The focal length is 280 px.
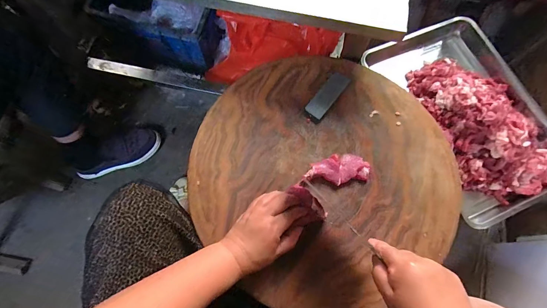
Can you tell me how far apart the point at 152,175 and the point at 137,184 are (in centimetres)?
52.1

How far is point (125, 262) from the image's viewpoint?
1.183 feet

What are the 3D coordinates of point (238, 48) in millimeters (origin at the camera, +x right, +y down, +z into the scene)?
(-110, -327, 875)

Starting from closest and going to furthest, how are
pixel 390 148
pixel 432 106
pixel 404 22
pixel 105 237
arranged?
pixel 105 237
pixel 404 22
pixel 390 148
pixel 432 106

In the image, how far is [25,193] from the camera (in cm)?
80.1

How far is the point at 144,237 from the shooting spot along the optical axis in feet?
1.219

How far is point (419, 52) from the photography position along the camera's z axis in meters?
0.757

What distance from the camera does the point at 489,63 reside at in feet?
2.414

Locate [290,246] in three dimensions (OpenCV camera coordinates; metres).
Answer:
(0.025, 0.140, 0.426)

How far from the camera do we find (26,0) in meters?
0.683

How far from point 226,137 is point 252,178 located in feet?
0.296

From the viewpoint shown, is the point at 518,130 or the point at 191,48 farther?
the point at 191,48

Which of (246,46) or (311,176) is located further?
(246,46)

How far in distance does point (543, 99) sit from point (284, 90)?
824mm

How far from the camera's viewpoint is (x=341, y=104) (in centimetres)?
54.0

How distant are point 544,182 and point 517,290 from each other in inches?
12.11

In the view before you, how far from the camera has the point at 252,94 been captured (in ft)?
1.785

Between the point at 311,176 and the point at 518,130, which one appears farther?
the point at 518,130

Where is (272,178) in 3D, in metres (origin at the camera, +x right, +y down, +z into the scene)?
(-0.001, 0.043, 0.497)

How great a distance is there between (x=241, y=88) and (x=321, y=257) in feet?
1.105

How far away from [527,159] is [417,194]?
0.311 metres

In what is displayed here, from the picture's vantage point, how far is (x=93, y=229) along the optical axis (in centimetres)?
38.4

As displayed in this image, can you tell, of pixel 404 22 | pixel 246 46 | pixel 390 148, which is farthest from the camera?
pixel 246 46
